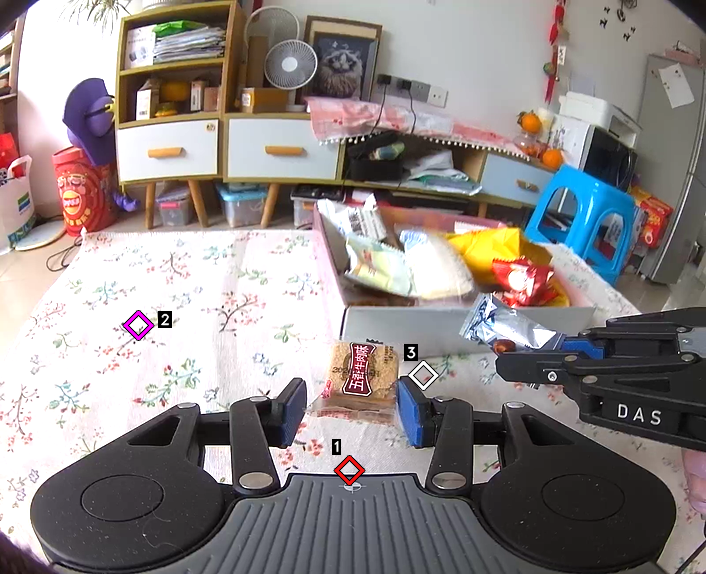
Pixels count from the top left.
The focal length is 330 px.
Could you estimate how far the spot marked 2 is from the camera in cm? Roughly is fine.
The spot marked 2 sits about 23 cm away.
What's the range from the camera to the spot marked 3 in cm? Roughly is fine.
Close to 23 cm.
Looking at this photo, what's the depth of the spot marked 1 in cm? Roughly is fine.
Approximately 17 cm.
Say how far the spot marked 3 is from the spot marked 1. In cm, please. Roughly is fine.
They're about 9 cm apart.
